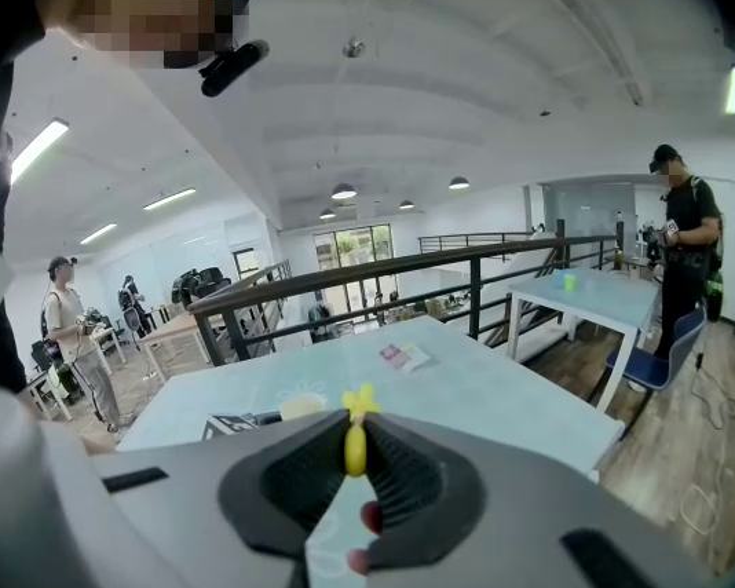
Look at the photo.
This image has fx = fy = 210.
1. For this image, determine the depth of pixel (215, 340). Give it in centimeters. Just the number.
87.6
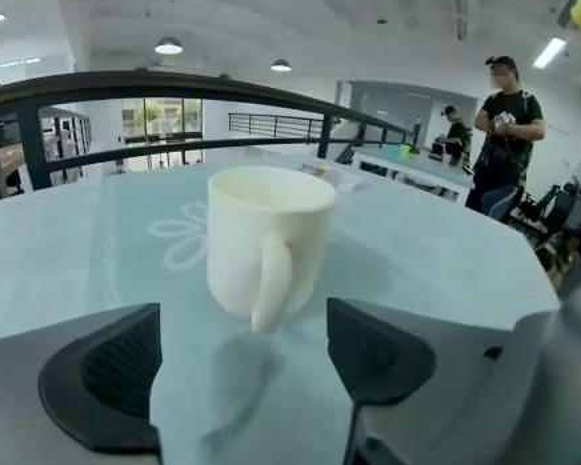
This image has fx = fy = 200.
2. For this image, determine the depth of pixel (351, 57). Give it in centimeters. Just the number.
410.8
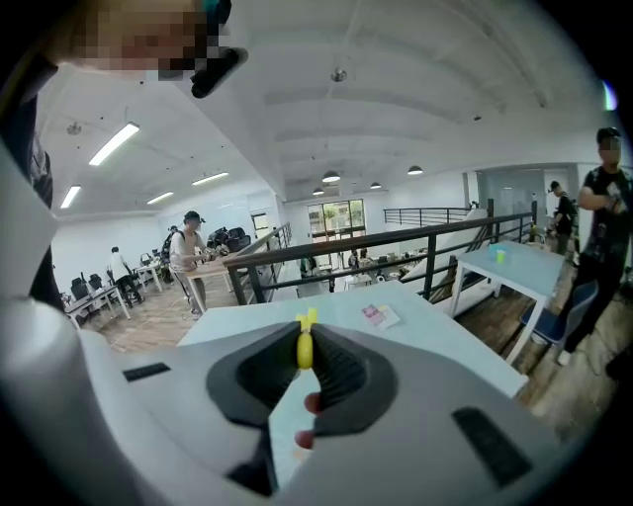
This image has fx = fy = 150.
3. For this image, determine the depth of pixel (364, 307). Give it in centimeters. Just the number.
64.7
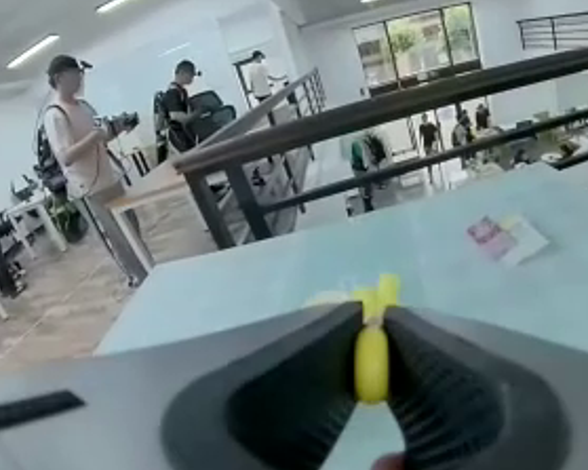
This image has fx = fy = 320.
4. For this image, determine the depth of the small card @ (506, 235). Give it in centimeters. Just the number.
52.7
